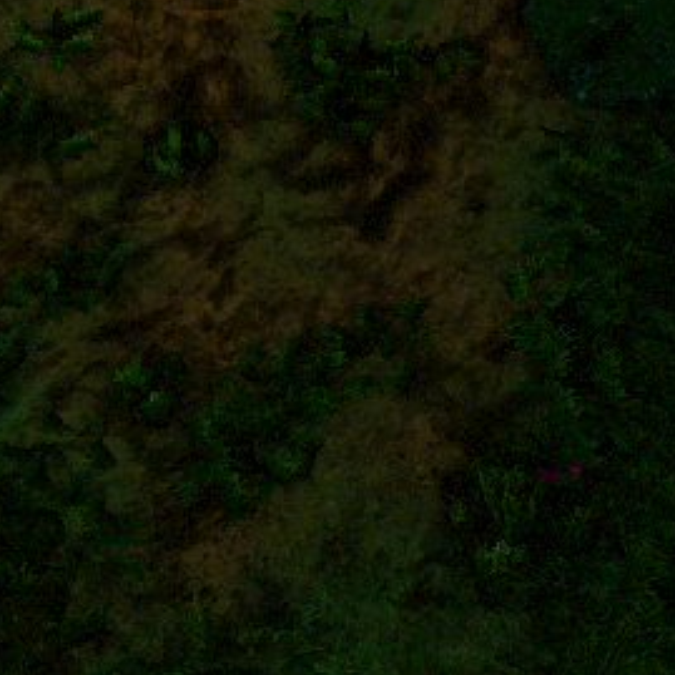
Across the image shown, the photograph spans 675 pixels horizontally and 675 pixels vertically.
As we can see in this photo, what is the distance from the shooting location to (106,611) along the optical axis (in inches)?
163

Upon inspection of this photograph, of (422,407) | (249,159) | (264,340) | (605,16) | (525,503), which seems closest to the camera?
(525,503)

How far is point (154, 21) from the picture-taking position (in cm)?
674

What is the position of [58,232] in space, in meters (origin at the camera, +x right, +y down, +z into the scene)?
(-2.20, -0.89, 6.48)

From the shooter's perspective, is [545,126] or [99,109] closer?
[545,126]

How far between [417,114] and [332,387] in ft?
8.35

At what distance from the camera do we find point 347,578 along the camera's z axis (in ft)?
13.4

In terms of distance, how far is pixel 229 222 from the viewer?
623cm

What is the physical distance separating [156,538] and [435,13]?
4.49m

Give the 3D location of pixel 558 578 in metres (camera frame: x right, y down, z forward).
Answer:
(1.01, 1.04, 3.92)

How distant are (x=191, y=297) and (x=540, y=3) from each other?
3.55 metres

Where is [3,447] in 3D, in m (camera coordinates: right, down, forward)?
(-1.90, 0.56, 4.98)

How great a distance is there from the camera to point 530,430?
450 centimetres

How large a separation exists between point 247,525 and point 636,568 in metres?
1.87

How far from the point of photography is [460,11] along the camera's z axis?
627 cm

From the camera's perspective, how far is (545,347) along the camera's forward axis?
4.84 m

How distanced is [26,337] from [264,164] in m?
2.21

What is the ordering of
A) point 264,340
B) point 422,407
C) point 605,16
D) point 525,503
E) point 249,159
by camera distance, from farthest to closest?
point 249,159
point 605,16
point 264,340
point 422,407
point 525,503

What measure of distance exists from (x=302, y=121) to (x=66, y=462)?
3.24m

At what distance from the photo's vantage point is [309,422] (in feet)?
15.6

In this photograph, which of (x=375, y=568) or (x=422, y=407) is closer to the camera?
(x=375, y=568)

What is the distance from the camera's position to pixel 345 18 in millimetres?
6518

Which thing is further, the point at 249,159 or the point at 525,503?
the point at 249,159
